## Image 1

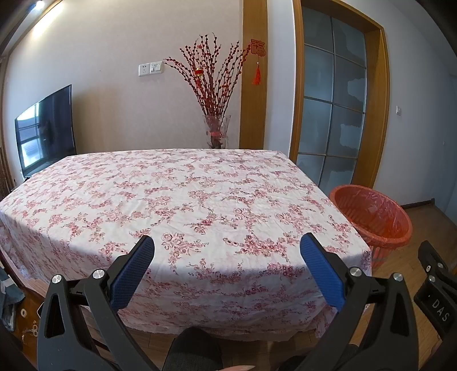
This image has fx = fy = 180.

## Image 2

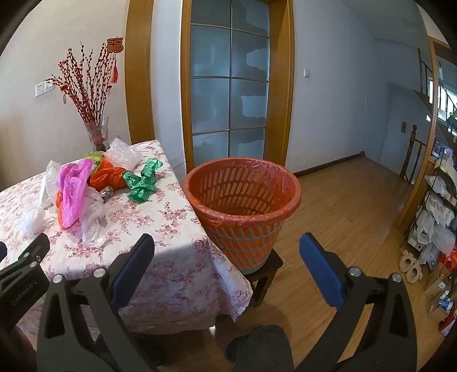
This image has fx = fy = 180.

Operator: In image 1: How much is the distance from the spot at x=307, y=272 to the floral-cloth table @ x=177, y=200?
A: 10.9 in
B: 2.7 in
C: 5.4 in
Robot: A
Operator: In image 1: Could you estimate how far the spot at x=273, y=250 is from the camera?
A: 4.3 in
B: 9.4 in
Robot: B
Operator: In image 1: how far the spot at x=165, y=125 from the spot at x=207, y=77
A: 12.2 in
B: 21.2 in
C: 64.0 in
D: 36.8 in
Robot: B
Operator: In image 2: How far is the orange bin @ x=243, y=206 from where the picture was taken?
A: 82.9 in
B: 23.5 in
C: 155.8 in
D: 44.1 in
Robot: B
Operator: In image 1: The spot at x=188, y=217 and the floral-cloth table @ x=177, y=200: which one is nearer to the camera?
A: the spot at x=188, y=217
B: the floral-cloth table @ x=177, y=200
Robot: A
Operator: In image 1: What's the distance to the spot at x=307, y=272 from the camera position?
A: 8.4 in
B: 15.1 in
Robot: A
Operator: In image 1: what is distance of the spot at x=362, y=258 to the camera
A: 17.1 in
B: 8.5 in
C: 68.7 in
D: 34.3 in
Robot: B
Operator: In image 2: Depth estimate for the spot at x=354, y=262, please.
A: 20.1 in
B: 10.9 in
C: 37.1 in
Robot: C
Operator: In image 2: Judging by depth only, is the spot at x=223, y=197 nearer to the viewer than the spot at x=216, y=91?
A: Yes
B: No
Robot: A
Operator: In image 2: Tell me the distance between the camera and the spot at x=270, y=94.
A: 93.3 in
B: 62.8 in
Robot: B
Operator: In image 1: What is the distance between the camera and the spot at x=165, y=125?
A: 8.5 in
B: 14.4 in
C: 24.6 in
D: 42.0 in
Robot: D
